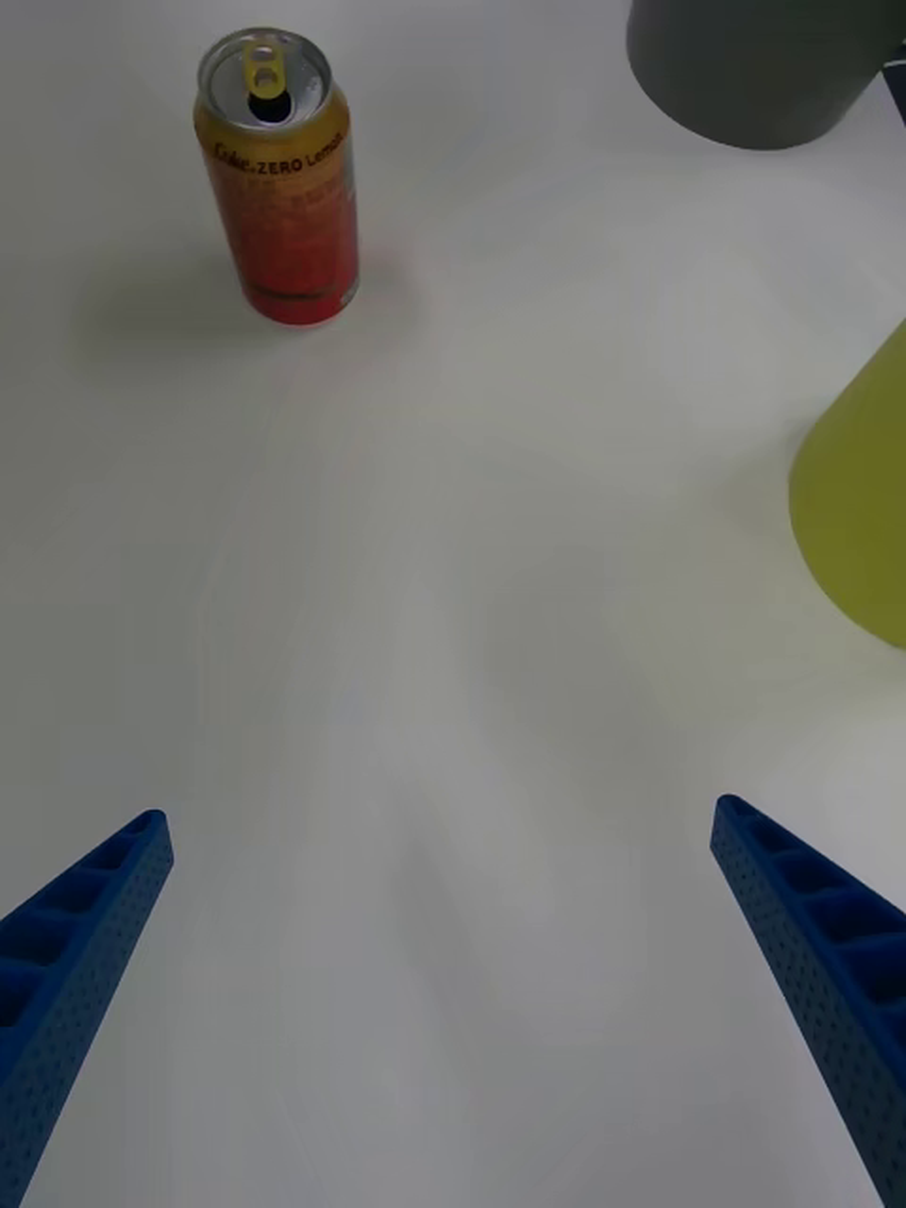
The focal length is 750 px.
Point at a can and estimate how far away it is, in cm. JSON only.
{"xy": [274, 140], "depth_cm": 29.2}
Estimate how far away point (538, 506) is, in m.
0.39
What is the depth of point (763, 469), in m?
0.41
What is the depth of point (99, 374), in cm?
37.8
